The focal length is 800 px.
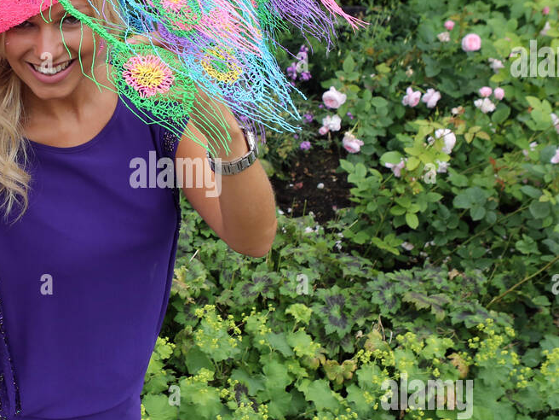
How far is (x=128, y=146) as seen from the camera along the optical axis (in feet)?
5.95

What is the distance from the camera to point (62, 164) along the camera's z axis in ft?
5.76

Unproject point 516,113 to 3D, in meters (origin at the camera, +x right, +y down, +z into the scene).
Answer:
(1.39, -0.57, 4.98)

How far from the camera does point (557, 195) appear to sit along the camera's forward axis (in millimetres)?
3960

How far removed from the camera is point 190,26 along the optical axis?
1498 millimetres

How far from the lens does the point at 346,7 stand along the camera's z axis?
6.22m

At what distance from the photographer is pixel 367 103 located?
4698 millimetres

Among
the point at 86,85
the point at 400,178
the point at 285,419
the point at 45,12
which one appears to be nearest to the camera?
the point at 45,12

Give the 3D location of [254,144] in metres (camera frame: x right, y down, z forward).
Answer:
(-0.05, -0.13, 1.64)

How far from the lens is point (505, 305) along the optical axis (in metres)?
4.14

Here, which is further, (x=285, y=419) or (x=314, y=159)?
(x=314, y=159)

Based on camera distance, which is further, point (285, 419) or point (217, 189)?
point (285, 419)

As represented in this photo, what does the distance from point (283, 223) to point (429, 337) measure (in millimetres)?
1002

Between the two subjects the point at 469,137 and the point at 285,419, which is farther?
the point at 469,137

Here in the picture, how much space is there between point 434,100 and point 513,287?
3.87ft

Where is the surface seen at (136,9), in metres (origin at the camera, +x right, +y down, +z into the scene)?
(-0.28, -0.39, 1.52)

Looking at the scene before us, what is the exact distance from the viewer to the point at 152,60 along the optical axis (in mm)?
1464

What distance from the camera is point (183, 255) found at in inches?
150

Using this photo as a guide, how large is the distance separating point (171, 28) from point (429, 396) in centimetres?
224

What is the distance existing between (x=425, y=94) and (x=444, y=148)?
0.95 meters

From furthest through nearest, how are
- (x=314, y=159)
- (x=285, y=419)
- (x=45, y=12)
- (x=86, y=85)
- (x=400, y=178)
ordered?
(x=314, y=159)
(x=400, y=178)
(x=285, y=419)
(x=86, y=85)
(x=45, y=12)

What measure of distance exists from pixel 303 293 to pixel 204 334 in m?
0.59

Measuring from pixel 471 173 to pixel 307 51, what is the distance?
159 cm
